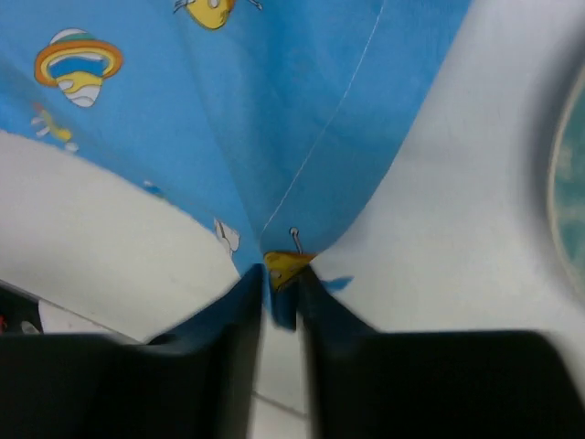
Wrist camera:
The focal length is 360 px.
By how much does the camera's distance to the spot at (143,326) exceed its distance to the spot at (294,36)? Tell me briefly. 187 millimetres more distance.
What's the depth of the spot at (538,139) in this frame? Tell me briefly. I'd estimate 180 millimetres.
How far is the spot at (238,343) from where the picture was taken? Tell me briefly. I'd estimate 75 millimetres.
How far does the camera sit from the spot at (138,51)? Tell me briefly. Estimated at 218 millimetres.
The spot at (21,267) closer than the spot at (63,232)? No.
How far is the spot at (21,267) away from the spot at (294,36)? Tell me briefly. About 422 millimetres, straight-line.
